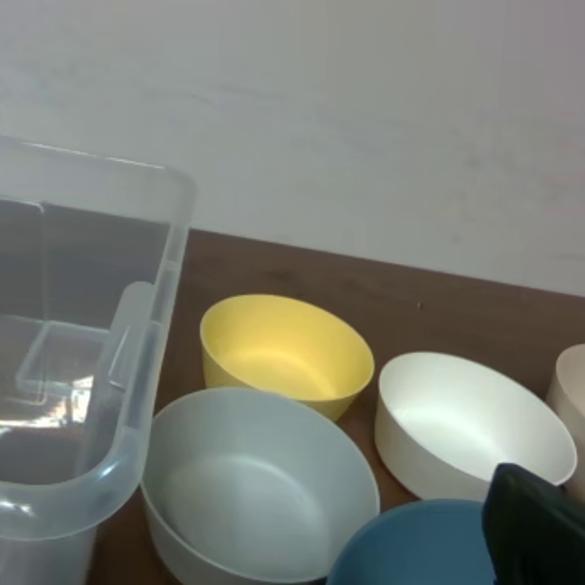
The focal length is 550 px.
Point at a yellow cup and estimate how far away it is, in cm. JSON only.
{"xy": [284, 350], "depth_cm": 42.1}
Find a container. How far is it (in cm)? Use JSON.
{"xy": [5, 239], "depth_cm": 36.2}
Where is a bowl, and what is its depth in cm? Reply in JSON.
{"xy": [261, 497], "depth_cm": 30.3}
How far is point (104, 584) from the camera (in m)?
0.247
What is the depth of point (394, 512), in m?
0.235
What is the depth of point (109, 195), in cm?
34.8
